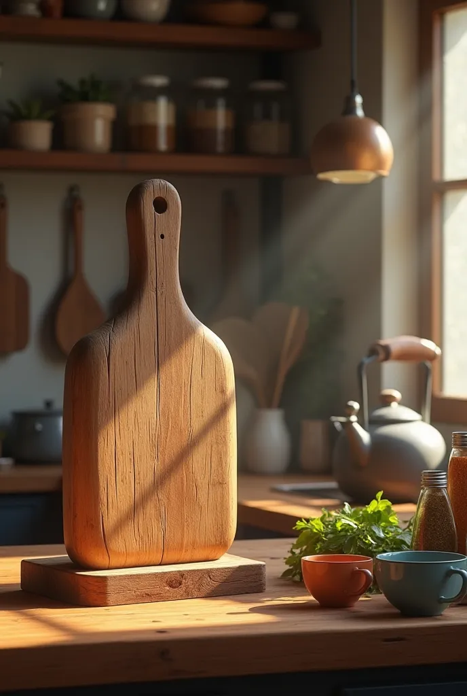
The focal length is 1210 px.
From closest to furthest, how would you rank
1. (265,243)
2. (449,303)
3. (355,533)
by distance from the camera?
(355,533), (449,303), (265,243)

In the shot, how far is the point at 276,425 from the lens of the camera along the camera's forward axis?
383 cm

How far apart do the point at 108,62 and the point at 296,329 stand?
43.4 inches

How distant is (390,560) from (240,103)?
301 cm

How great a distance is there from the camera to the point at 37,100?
389cm

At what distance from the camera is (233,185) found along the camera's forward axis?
421 centimetres

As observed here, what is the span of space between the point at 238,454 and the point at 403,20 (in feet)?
4.72

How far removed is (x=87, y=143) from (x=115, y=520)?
246cm

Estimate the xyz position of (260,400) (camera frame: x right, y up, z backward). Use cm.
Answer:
(9, -17, -391)

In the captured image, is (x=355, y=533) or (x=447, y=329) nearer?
(x=355, y=533)

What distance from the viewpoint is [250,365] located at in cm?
395

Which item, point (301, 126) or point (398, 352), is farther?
point (301, 126)

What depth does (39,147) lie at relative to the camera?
12.3ft

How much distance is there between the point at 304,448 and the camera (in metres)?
3.76

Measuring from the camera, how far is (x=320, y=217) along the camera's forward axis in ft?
12.9

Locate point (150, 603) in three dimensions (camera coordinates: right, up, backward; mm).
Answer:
(-101, -309, -1465)

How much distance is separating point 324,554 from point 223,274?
8.77 feet

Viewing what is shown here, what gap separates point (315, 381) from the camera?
12.4 feet

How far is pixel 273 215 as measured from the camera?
416cm

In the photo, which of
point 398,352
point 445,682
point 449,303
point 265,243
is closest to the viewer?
point 445,682

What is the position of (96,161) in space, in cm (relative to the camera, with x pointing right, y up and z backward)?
(-42, 57, -372)

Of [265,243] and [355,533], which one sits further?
[265,243]

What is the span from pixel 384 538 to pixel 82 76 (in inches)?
109
